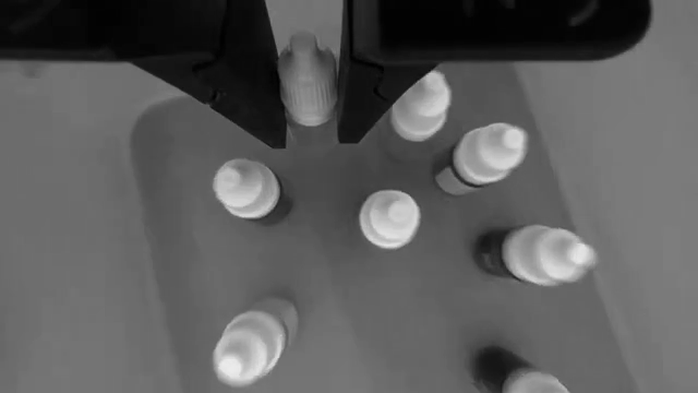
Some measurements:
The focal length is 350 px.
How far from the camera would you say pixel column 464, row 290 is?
The camera is separated from pixel column 464, row 290 by 13.5 centimetres.

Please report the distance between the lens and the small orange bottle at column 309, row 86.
From the viewpoint of this photo, the small orange bottle at column 309, row 86 is 8.3 centimetres away.

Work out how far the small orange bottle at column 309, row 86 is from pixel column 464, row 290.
The vector from the small orange bottle at column 309, row 86 to pixel column 464, row 290 has a length of 9.8 centimetres.

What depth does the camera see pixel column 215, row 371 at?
Looking through the camera, pixel column 215, row 371 is about 13.0 centimetres away.

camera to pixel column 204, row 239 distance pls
From where the picture was taken, pixel column 204, row 239 is about 13.6 centimetres away.

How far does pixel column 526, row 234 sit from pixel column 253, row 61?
The distance separating pixel column 253, row 61 and pixel column 526, row 234 is roughly 9.0 centimetres.

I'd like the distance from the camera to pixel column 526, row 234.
The camera sees pixel column 526, row 234 at a depth of 10.7 centimetres.

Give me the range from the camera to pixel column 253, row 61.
The depth of pixel column 253, row 61 is 7.4 centimetres.

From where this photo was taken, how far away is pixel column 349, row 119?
Pixel column 349, row 119 has a depth from the camera of 8.3 centimetres.

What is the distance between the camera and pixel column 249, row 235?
Seen from the camera, pixel column 249, row 235 lies at a depth of 13.7 centimetres.

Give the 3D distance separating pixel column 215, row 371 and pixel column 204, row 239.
Pixel column 215, row 371 and pixel column 204, row 239 are 4.9 centimetres apart.

